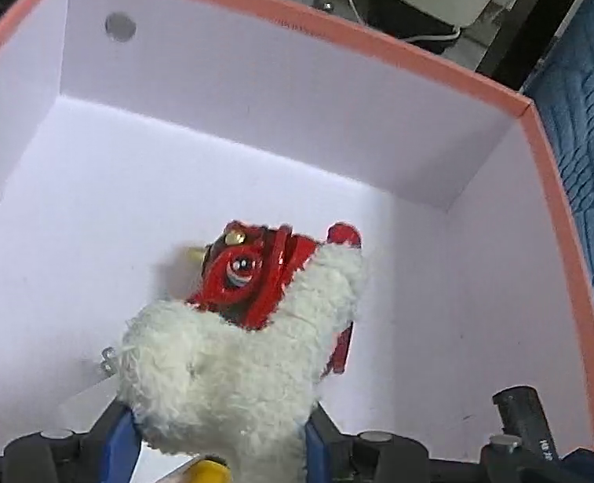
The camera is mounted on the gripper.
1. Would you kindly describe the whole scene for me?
The camera looks down into an open box with pale inner walls and a pinkish-orange rim. A fluffy white object with shiny red parts and a painted eye is between dark gripper jaws with blue pads at the bottom of the view. Outside the box, a blue textured fabric is visible on the right, with some dark and light objects at the top.
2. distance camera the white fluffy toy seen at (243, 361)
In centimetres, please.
Close to 15.0 cm.
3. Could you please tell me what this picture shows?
It shows a fluffy white and red toy-like object between the jaws of a gripper, over an open box with a pale interior and a pinkish-orange rim.
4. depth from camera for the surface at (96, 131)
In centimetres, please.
The surface at (96, 131) sits about 37.8 cm away.
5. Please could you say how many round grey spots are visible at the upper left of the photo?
Just one.
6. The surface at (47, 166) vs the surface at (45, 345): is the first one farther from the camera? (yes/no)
yes
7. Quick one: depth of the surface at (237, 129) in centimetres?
About 41.2 cm from the camera.
